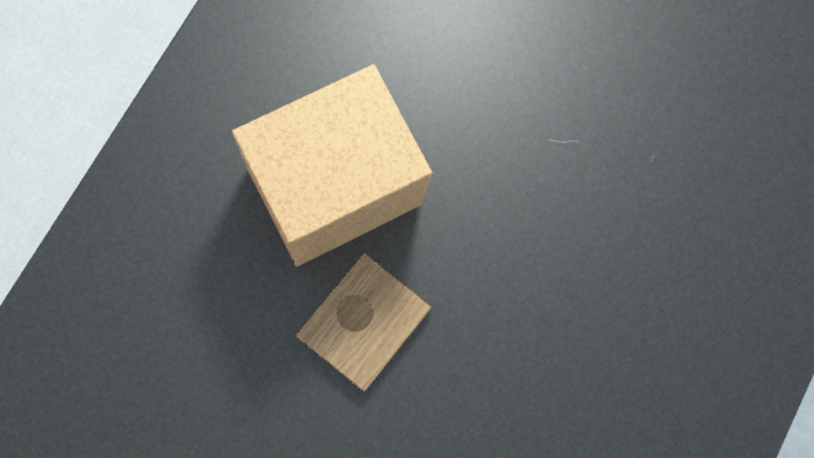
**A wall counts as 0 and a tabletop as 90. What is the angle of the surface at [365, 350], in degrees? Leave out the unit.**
90

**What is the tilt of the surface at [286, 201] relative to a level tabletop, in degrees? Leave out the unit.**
0

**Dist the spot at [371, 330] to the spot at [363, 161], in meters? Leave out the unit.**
0.125

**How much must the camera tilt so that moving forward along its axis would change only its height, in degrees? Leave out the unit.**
12

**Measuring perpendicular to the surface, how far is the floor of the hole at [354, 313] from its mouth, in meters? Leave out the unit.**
0.008

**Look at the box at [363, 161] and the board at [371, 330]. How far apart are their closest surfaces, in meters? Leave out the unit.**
0.014

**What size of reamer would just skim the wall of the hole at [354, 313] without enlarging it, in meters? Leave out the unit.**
0.025

